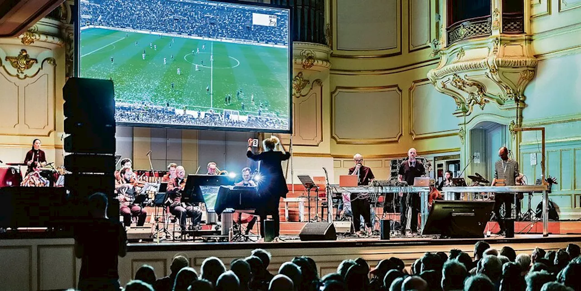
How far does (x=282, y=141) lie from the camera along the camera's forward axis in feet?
49.5

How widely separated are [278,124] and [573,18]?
5262mm

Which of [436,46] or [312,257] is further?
[436,46]

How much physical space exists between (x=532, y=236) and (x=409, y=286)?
629cm

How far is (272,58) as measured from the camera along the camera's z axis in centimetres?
1312

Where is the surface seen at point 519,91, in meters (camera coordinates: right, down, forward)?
(4.03, -0.95, 13.27)

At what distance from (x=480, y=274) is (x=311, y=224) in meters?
5.18

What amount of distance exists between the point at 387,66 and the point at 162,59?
5.55 m

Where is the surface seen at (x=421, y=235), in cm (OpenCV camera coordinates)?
(167, 114, 961)

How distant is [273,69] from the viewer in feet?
43.1

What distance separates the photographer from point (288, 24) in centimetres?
1295

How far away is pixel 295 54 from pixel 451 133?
3.49 meters

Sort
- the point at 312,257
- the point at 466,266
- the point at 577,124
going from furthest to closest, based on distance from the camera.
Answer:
1. the point at 577,124
2. the point at 312,257
3. the point at 466,266

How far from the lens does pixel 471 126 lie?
14.1 m

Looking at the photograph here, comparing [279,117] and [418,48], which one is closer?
[279,117]

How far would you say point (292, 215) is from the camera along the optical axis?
13789 mm

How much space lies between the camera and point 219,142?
15.1 metres

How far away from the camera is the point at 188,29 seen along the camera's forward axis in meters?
12.6

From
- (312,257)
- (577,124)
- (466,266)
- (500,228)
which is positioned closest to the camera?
(466,266)

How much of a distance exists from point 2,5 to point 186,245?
254 centimetres

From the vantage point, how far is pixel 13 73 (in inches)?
523

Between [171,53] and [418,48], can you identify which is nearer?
[171,53]

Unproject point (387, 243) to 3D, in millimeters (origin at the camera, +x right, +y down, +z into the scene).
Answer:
(966, 975, 7504)
